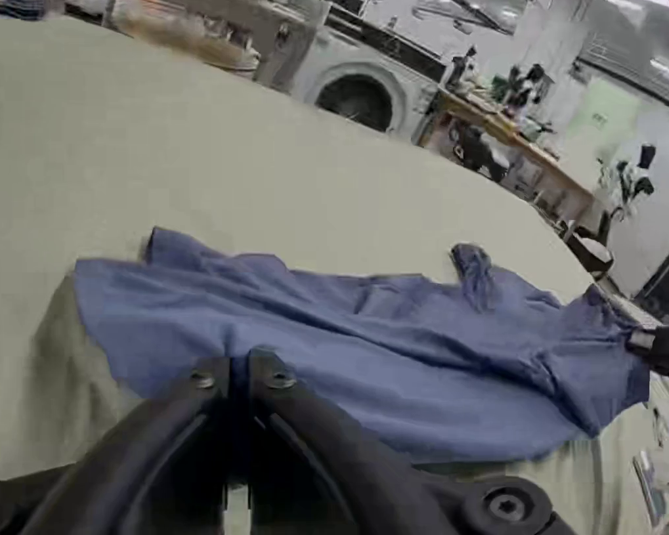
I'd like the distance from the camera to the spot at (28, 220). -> About 23.7 centimetres from the camera.
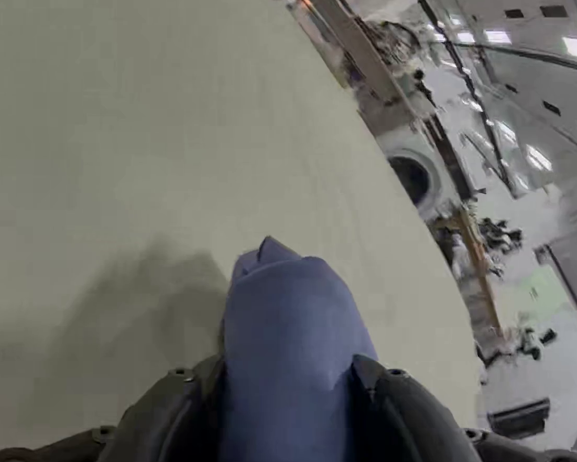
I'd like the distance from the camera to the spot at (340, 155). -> About 56.4 centimetres from the camera.
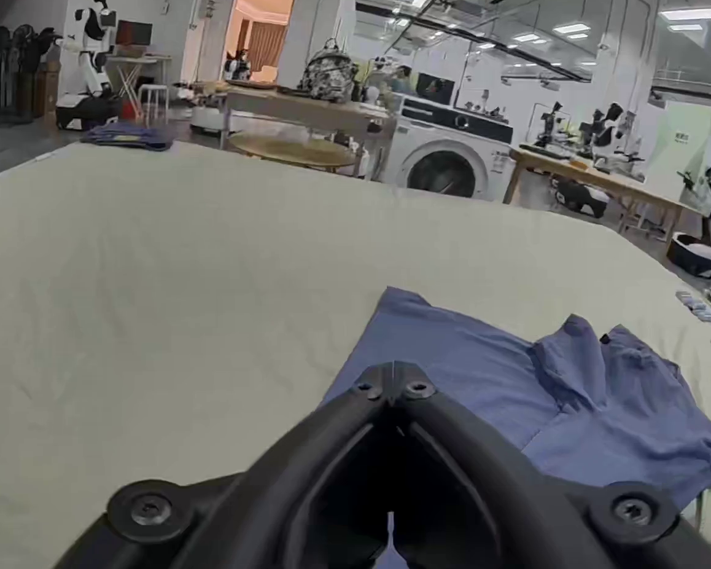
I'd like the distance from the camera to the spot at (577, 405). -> About 39.2 centimetres from the camera.
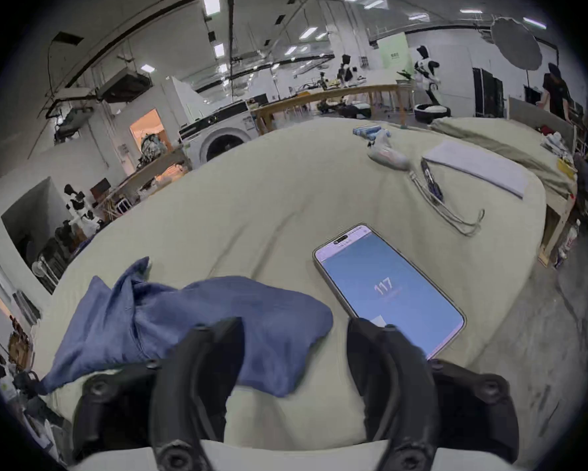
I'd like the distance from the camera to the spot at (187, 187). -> About 64.8 centimetres from the camera.
